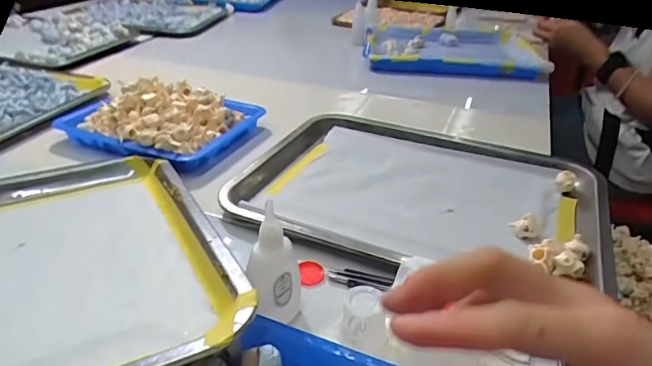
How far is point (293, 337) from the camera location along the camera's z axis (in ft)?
0.979

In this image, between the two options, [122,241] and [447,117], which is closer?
[122,241]

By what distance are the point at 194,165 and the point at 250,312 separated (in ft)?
0.932

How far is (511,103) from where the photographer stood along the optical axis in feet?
2.866

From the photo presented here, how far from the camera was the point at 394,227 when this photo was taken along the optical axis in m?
0.450

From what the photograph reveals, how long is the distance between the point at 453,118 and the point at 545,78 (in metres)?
0.284

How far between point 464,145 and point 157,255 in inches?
15.03

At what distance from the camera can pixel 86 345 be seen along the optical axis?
0.269 m

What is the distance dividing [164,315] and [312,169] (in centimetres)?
27.4

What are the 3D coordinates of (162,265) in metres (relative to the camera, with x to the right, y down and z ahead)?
(-0.119, 0.060, 0.344)

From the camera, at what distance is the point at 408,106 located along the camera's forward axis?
74.9 cm

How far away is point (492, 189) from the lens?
513 mm

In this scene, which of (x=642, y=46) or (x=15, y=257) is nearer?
(x=15, y=257)

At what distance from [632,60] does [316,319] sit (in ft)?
3.034

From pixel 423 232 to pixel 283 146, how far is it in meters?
0.200

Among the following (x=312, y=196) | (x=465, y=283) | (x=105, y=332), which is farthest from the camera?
(x=312, y=196)

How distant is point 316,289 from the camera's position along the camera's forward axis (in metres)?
0.380

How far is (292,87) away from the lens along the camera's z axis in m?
0.786

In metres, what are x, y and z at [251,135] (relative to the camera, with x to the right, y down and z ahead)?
(-0.097, -0.062, 0.611)

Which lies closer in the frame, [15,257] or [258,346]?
[258,346]

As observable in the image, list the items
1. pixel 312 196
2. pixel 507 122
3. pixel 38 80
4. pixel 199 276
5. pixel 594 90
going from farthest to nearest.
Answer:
1. pixel 594 90
2. pixel 507 122
3. pixel 38 80
4. pixel 312 196
5. pixel 199 276

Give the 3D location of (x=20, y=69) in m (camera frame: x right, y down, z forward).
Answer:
(-0.476, -0.178, 0.736)

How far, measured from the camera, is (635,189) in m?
0.989
